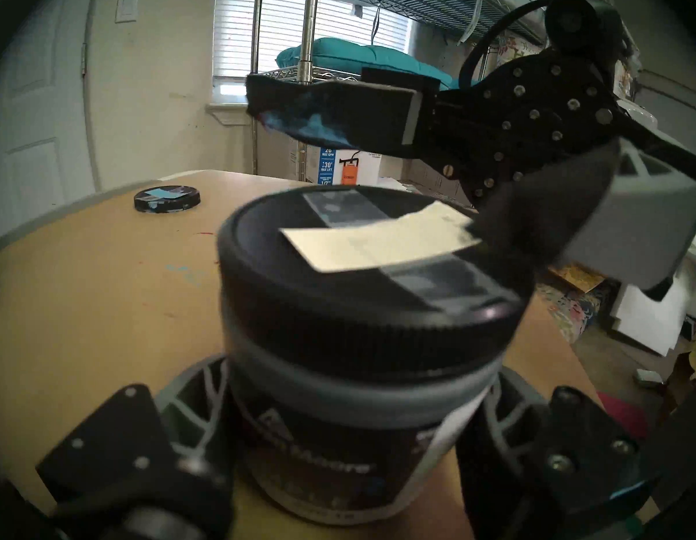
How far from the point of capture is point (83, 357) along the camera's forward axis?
11.1 centimetres

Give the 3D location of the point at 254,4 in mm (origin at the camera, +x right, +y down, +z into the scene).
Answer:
(-295, -833, 737)

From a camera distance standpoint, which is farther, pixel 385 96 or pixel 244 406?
pixel 385 96

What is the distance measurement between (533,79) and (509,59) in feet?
4.214

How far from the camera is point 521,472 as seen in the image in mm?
49

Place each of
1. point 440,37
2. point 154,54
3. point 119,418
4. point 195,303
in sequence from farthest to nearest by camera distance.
point 440,37 → point 154,54 → point 195,303 → point 119,418

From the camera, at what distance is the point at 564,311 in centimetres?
130.2

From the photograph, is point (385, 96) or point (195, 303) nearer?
point (385, 96)

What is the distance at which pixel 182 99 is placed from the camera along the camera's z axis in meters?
0.829

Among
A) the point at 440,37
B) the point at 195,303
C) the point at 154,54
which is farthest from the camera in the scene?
the point at 440,37

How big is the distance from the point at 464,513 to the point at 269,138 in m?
1.142

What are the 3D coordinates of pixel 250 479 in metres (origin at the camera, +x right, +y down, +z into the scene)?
(-0.033, 0.070, 0.084)

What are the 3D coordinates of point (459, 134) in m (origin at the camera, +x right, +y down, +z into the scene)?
(0.054, -0.065, 0.130)

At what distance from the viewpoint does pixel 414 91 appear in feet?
0.398

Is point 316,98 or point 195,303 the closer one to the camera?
point 316,98

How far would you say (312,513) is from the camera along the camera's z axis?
2.81 inches

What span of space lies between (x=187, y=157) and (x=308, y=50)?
0.613m

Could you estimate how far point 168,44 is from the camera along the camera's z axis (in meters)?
0.719

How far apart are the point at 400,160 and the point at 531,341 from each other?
138.3cm

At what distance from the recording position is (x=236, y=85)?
95.9cm

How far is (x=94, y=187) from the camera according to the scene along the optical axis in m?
0.819

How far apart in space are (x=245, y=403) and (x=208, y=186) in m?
0.389
